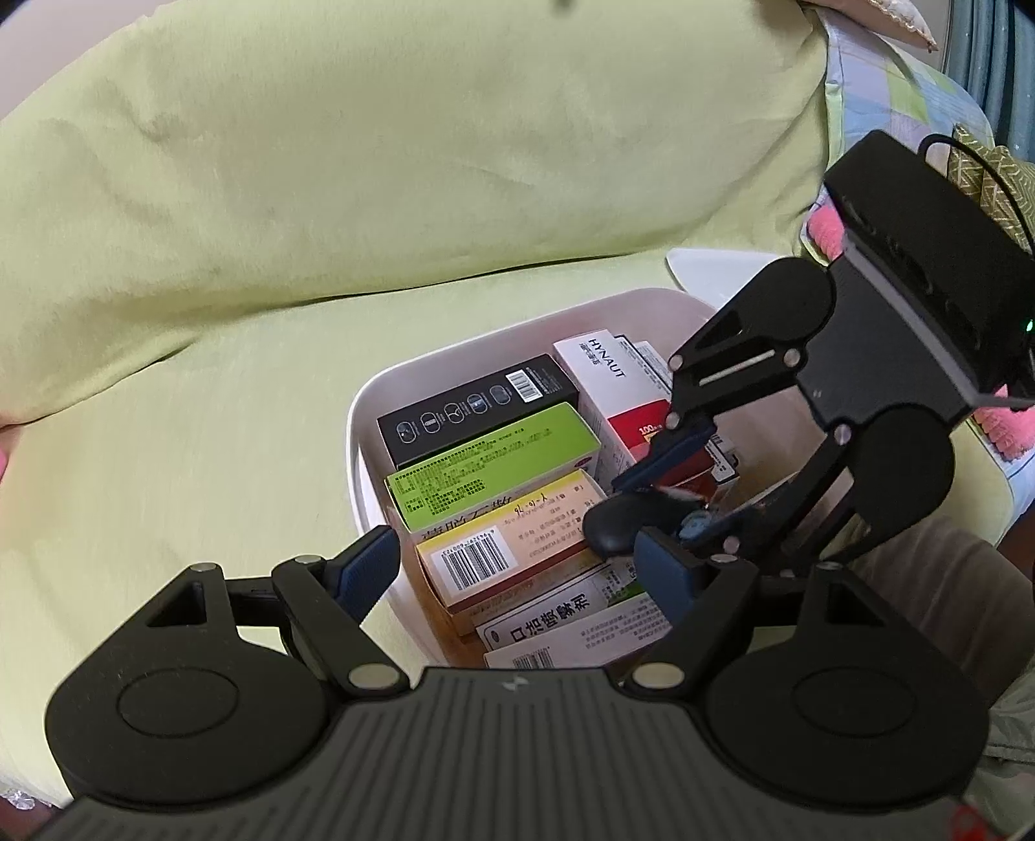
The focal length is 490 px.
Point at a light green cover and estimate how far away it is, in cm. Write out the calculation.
Pixel: (479, 471)
Endpoints: (399, 510), (588, 428)
Apparent span = √((588 - 399)² + (510 - 428)²) = 206 px
Real span ≈ 11.9 cm
Depth = focal length × real span / apparent span = 490 × 11.9 / 206 = 28.3 cm
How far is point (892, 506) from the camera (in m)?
0.132
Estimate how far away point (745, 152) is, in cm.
55.4
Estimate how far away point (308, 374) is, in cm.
49.9
